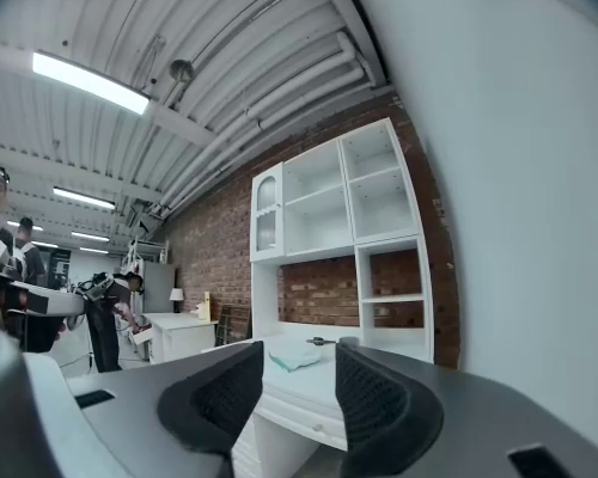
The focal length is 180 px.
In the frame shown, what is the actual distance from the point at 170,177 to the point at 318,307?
321.1 cm

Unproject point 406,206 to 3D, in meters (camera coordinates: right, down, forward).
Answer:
(0.594, -0.193, 0.922)

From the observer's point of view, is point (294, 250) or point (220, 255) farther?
point (220, 255)

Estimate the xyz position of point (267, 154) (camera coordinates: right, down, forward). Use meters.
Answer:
(-0.343, -0.923, 1.890)

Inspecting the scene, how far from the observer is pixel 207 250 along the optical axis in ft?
7.189

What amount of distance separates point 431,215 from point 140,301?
11.477 feet

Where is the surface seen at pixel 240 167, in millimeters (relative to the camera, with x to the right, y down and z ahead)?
(-717, -893, 2148)

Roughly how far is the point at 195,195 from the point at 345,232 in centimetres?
263.2

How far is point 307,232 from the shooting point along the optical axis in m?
1.267

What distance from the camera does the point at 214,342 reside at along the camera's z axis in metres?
1.596

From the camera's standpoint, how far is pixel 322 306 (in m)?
1.159

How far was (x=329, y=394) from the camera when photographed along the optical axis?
0.400 meters

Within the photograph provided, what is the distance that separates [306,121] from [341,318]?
1.744 m

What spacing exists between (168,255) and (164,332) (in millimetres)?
2175

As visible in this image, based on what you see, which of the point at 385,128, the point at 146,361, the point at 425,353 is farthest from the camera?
the point at 146,361

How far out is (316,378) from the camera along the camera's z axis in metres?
0.507

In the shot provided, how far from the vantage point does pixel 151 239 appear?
12.472 feet

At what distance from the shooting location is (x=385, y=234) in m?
0.731

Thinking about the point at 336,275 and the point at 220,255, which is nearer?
the point at 336,275

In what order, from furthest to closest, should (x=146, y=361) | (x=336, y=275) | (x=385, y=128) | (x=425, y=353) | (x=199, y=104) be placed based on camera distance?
(x=146, y=361) → (x=199, y=104) → (x=336, y=275) → (x=385, y=128) → (x=425, y=353)

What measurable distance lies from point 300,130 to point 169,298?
2.952m

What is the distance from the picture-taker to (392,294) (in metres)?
0.927

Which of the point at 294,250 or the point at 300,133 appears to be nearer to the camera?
the point at 294,250
